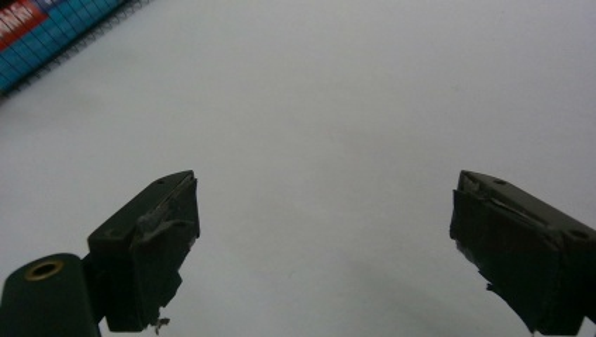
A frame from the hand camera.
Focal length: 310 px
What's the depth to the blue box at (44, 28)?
350 mm.
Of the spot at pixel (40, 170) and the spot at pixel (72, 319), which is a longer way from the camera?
The spot at pixel (40, 170).
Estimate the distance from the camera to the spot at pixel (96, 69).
334 mm.
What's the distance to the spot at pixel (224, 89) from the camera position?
265 mm.
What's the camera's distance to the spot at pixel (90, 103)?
296 mm.
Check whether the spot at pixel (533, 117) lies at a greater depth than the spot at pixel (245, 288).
Yes.
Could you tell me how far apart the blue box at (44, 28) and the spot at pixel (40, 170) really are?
208 mm.
